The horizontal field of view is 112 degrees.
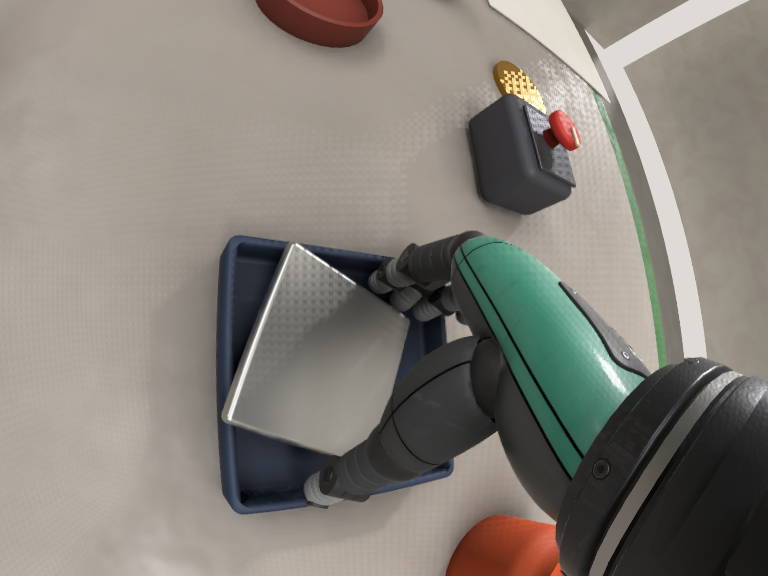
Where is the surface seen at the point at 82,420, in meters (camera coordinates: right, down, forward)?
(-0.140, 0.061, 0.136)

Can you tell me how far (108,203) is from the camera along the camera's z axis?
0.164 metres

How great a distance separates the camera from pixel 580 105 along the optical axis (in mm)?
549

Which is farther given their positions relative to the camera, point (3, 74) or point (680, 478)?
point (3, 74)

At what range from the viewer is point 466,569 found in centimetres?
20.9

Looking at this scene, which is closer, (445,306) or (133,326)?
(133,326)

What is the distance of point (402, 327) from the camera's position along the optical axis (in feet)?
0.743

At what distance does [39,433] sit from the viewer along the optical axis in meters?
0.122

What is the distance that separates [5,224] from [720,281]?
19.251 feet

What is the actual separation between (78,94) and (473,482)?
360 millimetres

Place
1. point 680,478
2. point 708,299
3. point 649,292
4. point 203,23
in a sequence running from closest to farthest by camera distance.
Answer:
1. point 680,478
2. point 203,23
3. point 649,292
4. point 708,299

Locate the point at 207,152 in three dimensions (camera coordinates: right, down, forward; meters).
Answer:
(-0.101, -0.078, 0.200)

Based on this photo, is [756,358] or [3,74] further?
[756,358]

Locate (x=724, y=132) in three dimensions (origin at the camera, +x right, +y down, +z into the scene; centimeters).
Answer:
(469.8, -214.6, 364.9)

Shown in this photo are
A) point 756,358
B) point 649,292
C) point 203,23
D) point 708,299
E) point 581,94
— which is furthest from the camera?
point 708,299

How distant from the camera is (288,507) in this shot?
0.157 meters

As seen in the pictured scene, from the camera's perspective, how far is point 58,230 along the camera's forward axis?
0.146 metres

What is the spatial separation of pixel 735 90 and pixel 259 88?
21.272ft

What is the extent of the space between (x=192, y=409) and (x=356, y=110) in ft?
0.745

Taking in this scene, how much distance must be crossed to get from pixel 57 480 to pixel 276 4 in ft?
1.075

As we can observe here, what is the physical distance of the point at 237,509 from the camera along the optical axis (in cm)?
14.5

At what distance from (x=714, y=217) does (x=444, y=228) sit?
5.736 meters

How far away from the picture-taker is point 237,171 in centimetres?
20.9
